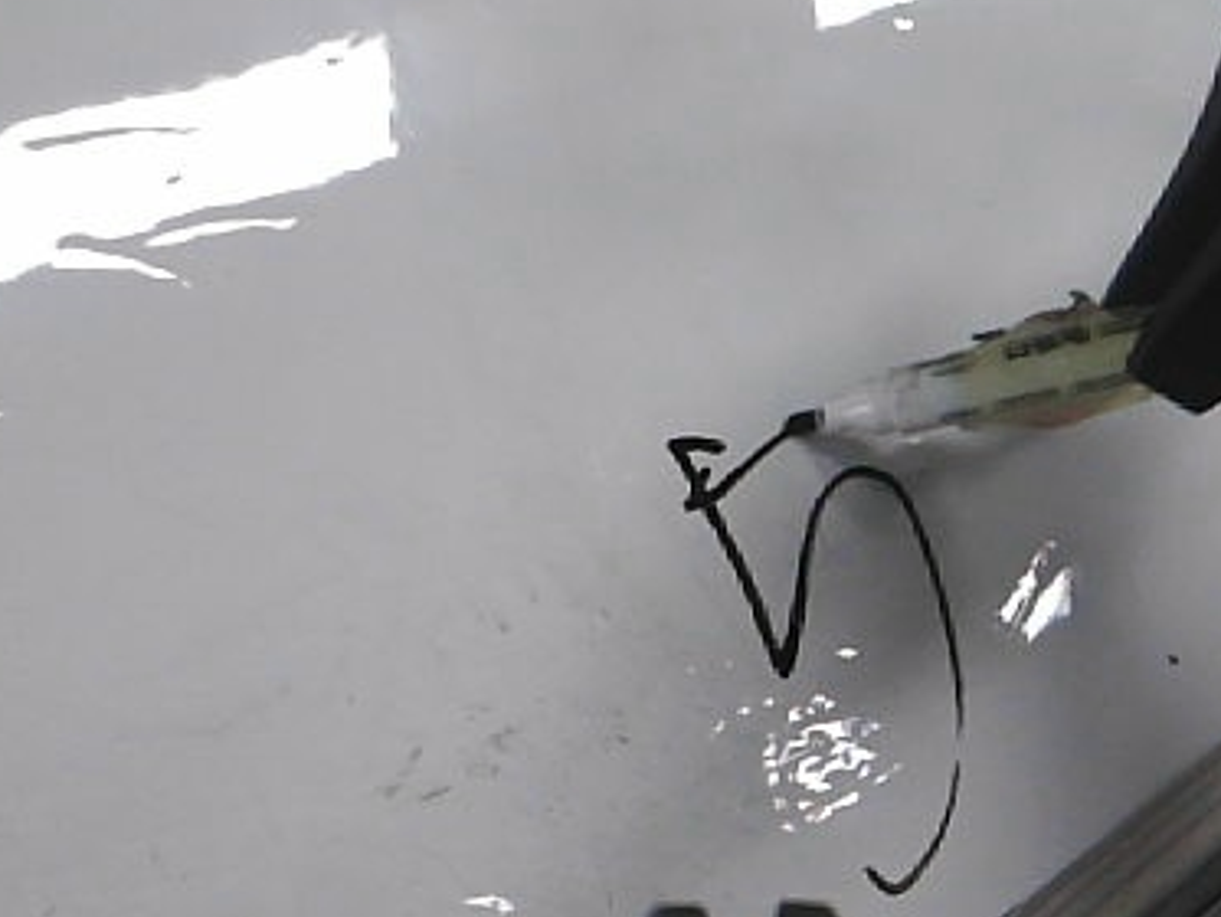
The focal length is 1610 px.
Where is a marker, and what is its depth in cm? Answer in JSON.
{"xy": [1052, 368], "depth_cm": 34.6}
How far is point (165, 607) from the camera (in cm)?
28.1
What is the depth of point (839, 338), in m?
0.38
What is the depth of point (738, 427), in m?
0.36
